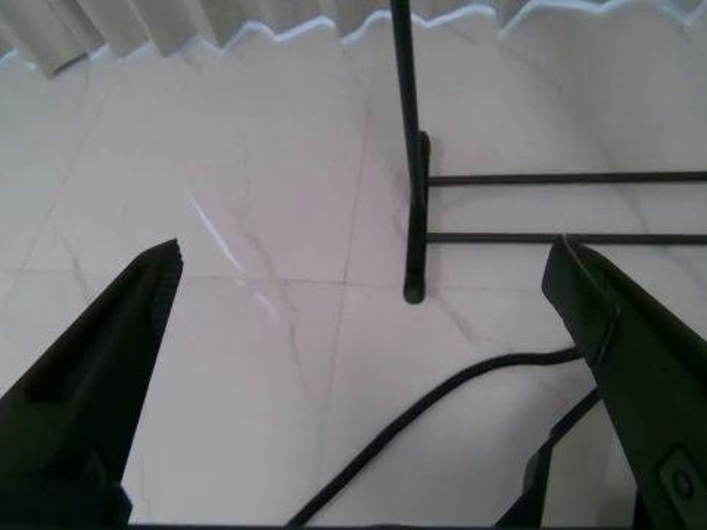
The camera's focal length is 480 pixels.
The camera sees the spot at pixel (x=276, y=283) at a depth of 38.6in.
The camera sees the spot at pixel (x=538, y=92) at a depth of 44.0in.
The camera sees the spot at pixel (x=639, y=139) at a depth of 40.2in.
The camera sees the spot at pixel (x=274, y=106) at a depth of 47.6in.
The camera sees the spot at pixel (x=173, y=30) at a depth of 51.6in.
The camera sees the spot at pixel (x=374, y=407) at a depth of 33.7in.
